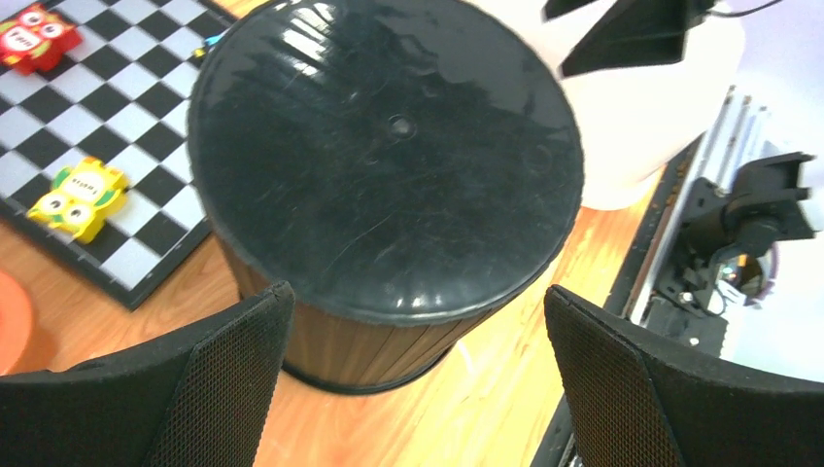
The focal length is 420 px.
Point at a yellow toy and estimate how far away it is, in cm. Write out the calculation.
Location: (84, 198)
Opposite edges: (59, 229), (107, 167)
Apparent span = sqrt((107 - 59)**2 + (229 - 167)**2) = 78 px
Physical span ~ 6.7 cm
Depth = focal length * physical span / apparent span = 420 * 6.7 / 78 = 36.1 cm
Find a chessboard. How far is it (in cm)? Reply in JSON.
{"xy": [101, 107], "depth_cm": 42.4}
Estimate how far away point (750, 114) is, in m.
0.659
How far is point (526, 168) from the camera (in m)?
0.198
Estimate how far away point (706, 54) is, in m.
0.443
